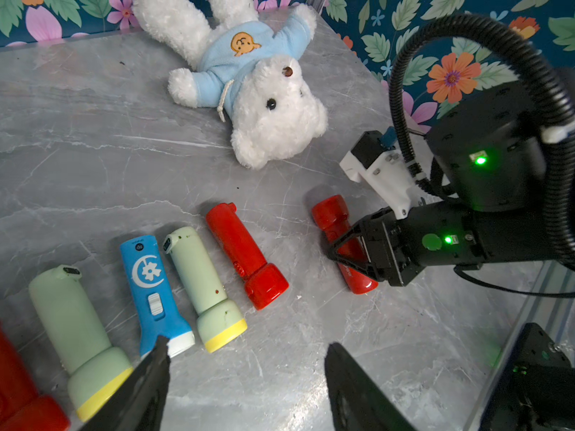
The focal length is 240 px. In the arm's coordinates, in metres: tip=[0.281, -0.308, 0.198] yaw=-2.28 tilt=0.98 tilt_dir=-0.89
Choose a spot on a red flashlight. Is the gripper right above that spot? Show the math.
Red flashlight: at (243, 255)
Going straight down, the gripper lands at: (207, 356)
Offset right in the picture: about 0.028 m
Offset up in the picture: about 0.093 m
Picture right, in the arm's axes = (cos(yaw), sin(yaw)) = (cos(-2.28), sin(-2.28)) = (-0.651, -0.759)
Picture up, in the arm's axes = (-sin(yaw), cos(yaw)) = (0.759, -0.651)
Move = offset right * picture right + offset up * picture up = 0.028 * (-0.651, -0.759) + 0.093 * (0.759, -0.651) = (0.052, -0.082) m
Goal = tip + move = (0.281, -0.308) + (0.052, -0.082) = (0.333, -0.390) m
Distance to move = sqrt(0.052^2 + (-0.082)^2) = 0.097 m
Lined up (within 0.02 m)? 0.097 >= 0.02, so no
